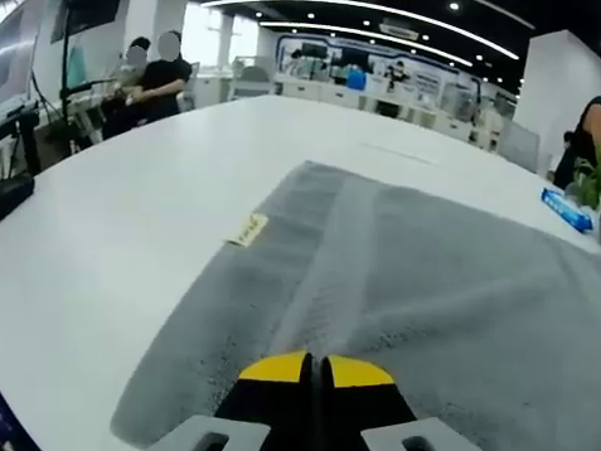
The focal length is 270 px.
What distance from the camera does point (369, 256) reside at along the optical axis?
0.604 feet

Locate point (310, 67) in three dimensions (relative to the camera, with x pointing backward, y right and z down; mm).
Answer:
(-4917, 180, -3334)

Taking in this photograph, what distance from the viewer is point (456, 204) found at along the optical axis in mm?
301

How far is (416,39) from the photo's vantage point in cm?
455.4

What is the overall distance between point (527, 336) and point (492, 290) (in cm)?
5.1

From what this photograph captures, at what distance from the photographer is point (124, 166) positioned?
29.7 centimetres

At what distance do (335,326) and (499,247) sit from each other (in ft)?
0.729

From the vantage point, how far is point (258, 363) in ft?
0.309

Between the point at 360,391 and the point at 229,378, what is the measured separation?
58 millimetres

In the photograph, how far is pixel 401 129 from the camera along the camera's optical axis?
0.774 metres

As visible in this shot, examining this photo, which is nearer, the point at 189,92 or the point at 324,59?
the point at 189,92

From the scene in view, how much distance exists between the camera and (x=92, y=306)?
0.396 ft

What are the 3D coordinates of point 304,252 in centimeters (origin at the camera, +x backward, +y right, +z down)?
(-18.3, 0.3, 1.8)

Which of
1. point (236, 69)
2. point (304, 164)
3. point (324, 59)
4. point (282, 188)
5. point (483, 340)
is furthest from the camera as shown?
point (324, 59)

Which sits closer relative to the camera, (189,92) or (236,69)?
(189,92)

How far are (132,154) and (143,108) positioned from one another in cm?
169.9

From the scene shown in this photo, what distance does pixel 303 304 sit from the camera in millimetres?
143

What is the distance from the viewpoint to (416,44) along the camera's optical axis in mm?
4581

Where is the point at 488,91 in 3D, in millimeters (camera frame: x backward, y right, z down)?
(-4404, 4203, -3178)

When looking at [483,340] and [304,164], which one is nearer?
[483,340]

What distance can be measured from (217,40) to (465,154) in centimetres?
567.0

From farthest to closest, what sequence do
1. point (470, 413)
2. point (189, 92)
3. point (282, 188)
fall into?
point (189, 92)
point (282, 188)
point (470, 413)

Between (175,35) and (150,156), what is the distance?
76.46 inches
